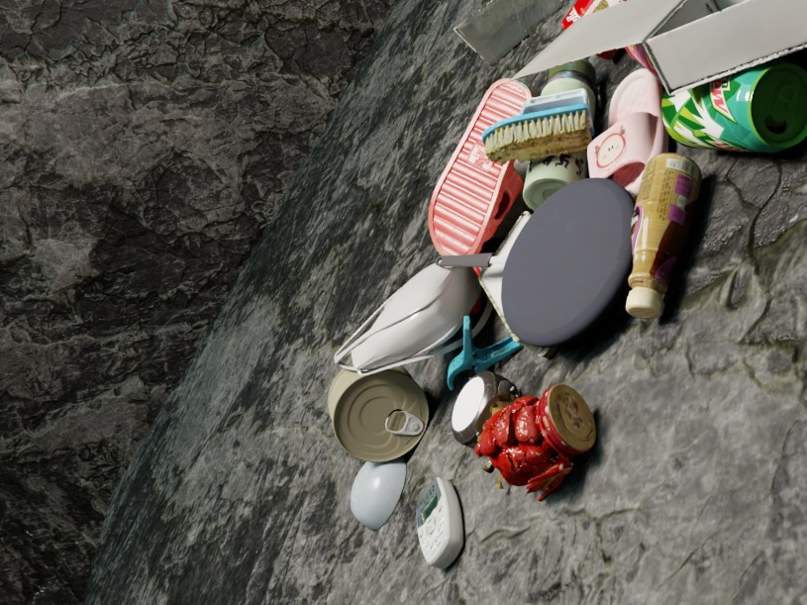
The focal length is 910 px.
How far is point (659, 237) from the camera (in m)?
0.859
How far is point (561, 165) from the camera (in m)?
1.141
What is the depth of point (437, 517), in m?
1.028
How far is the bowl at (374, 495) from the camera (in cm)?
123.5
